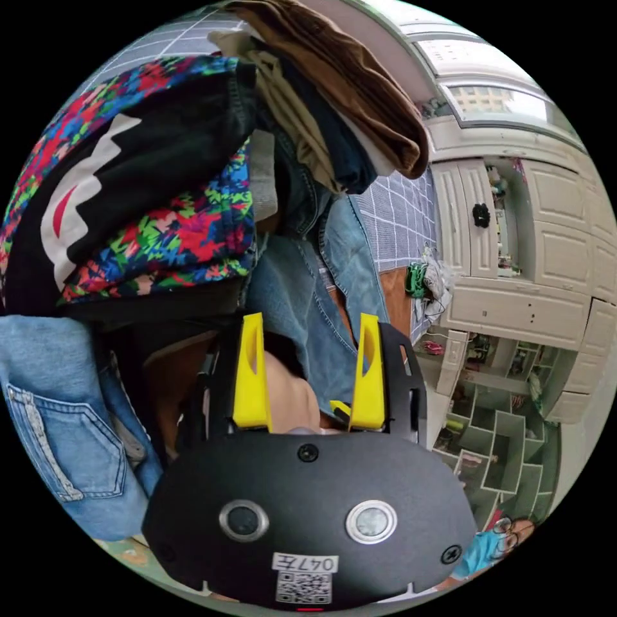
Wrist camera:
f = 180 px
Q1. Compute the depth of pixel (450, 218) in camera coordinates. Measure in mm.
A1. I'd say 1610mm.

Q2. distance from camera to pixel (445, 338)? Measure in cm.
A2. That's 202.2cm.

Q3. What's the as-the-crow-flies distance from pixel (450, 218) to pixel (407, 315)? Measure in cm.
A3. I get 150.6cm.

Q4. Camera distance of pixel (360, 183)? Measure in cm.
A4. That's 24.8cm.

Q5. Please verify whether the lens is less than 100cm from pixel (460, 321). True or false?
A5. False

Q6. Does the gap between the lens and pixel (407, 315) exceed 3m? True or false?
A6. False

